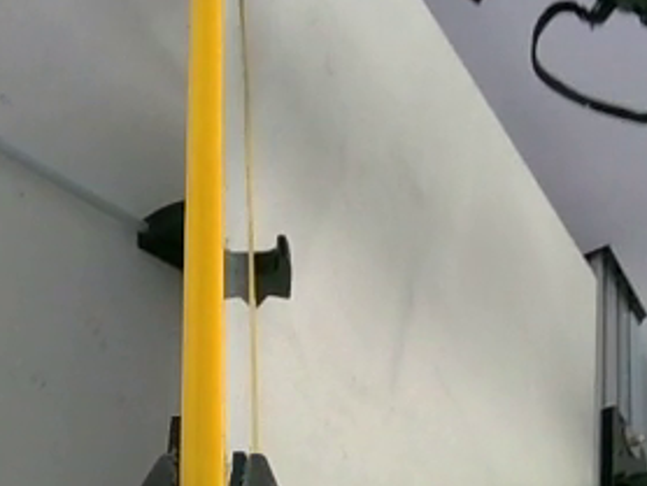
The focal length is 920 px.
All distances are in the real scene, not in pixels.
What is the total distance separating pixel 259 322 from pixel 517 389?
285 millimetres

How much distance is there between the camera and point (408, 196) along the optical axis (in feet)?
2.006

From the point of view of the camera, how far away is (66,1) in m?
0.396

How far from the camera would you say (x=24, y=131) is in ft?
1.126

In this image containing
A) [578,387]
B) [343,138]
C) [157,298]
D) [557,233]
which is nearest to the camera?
[157,298]

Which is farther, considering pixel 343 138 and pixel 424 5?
pixel 424 5

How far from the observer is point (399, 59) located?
2.265 feet

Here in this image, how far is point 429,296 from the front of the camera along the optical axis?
57.6 centimetres

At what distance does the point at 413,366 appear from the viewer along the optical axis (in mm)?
522

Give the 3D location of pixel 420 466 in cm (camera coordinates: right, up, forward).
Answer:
(5.2, -12.0, 48.5)

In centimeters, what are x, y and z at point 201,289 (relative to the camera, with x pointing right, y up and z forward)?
(-1.9, -0.7, 13.9)

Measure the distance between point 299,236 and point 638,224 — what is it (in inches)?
21.58

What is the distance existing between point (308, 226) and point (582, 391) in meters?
0.366

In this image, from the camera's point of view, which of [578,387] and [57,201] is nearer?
[57,201]

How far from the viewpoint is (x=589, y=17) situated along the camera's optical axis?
37.1cm

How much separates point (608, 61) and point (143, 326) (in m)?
0.612

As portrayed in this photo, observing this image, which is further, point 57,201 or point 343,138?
point 343,138

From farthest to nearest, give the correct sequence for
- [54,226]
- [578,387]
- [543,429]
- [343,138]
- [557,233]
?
[557,233]
[578,387]
[543,429]
[343,138]
[54,226]

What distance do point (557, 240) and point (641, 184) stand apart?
0.380 ft

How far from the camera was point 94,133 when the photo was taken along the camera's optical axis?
0.376 m

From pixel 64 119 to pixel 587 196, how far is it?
0.658m

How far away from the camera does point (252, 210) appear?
0.447m

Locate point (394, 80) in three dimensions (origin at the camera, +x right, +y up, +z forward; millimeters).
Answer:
(49, 112, 670)
